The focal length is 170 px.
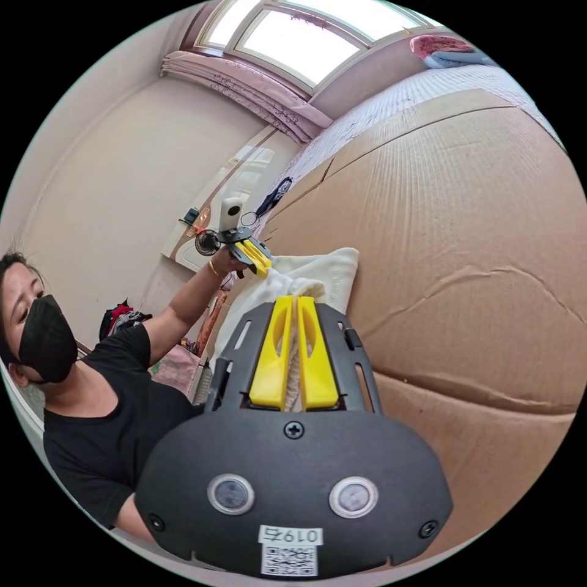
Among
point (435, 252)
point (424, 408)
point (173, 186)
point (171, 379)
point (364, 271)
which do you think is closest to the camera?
point (424, 408)

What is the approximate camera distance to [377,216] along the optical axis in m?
0.321

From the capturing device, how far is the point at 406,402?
151 mm

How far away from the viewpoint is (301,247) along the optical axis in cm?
55.3

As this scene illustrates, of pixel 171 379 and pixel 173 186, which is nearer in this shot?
pixel 171 379

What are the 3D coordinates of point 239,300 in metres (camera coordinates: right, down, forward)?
(-0.188, 0.014, 0.570)

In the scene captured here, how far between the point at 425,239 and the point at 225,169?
2639 mm

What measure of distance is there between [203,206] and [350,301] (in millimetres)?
2251

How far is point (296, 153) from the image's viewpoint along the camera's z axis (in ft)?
7.474

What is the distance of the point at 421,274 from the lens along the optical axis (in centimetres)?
20.2

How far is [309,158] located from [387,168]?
1641 mm

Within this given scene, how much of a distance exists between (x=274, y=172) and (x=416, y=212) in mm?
2613

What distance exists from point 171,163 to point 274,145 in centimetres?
160.3

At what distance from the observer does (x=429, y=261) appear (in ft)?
0.650

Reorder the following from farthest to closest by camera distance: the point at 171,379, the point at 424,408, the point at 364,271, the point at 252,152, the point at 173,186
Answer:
the point at 252,152
the point at 173,186
the point at 171,379
the point at 364,271
the point at 424,408

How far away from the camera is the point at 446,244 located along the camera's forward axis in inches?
7.12

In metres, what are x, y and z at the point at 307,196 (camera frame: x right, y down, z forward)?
(0.063, -0.491, 0.764)

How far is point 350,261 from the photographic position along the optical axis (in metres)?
0.289

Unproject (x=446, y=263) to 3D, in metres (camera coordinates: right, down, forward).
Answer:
(0.202, -0.045, 0.175)

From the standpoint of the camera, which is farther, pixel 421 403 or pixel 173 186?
pixel 173 186

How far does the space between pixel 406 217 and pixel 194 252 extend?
207.2 cm

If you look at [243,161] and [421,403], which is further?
[243,161]

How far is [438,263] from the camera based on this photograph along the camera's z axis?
18.5 cm
